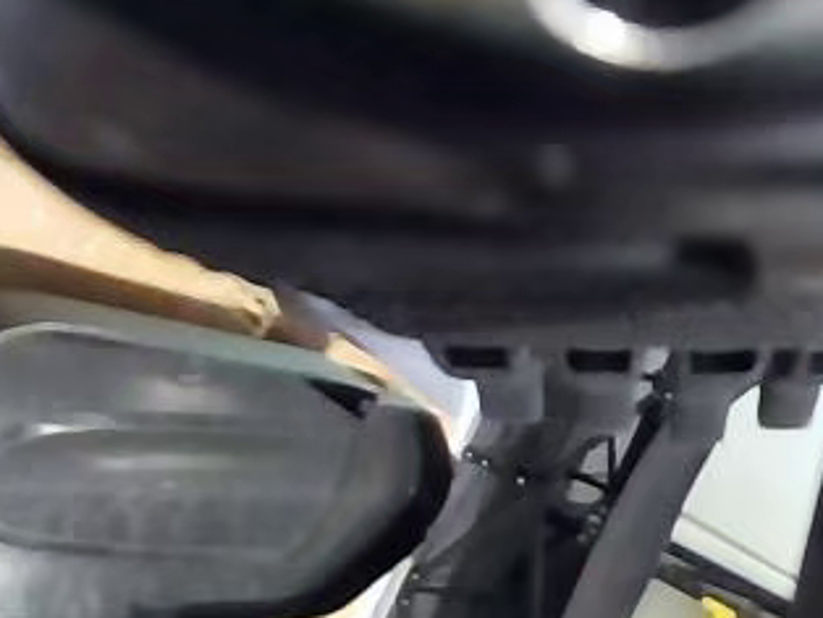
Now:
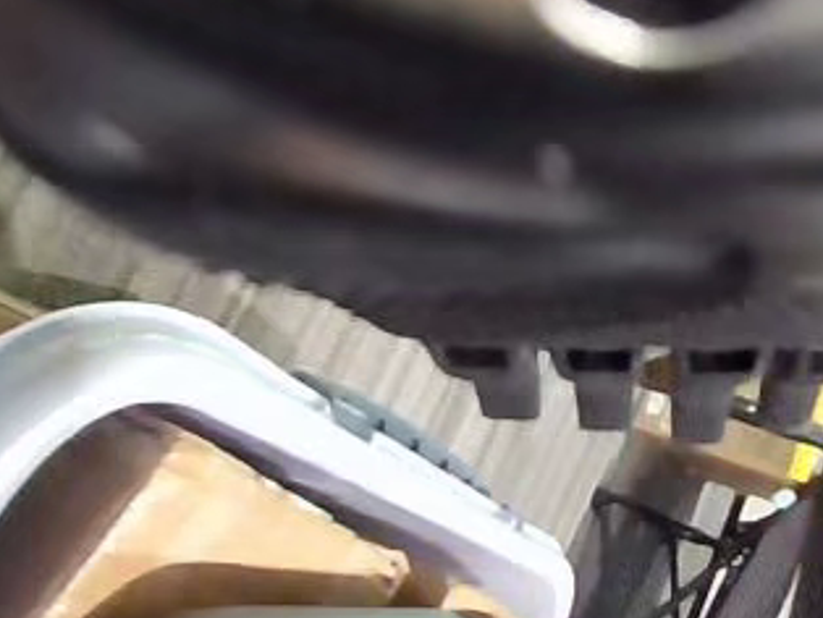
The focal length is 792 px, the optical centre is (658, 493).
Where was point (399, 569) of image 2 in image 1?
[267, 309]
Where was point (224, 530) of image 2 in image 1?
[32, 216]
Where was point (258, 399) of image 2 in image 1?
hidden
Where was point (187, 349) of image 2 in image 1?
out of view
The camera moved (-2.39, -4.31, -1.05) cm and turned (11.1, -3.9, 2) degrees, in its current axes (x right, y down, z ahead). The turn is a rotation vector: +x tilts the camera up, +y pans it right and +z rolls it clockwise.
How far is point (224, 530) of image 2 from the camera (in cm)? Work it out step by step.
Match in image 1: (32, 216)
Lens distortion: small
Corrected for the turn = (32, 216) rotated by (-11.1, 3.9, -2) degrees = (133, 407)
Disparity in y = 407 - 530 = -123 px
Pixels from centre = 407 - 493 = -86 px
Depth = (focal length × move down - pixels from centre × move ahead) / disparity = (792 × (-4.31) - (-86) × (-1.05)) / (-123) = (-3413.52 - 90.3) / (-123) = -3503.82 / (-123) = 28.5 cm
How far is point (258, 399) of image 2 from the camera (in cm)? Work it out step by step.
Match in image 1: hidden, so can't triangulate
Depth by eye ≈ 29.5 cm
